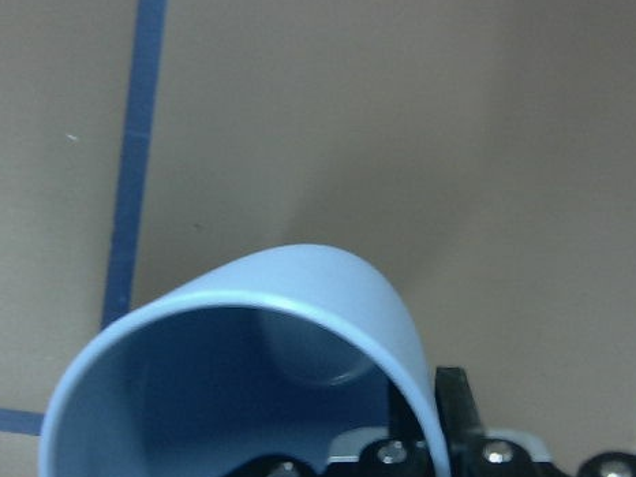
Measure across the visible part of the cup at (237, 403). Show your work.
Physical span ≈ 7.3 cm
Edge pixels: (49, 401), (435, 407)
Span in pixels = √((435 - 49)² + (407 - 401)²) = 386 px
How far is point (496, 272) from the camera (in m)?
0.27
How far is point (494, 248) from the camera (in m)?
0.26
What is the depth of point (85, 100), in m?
0.23
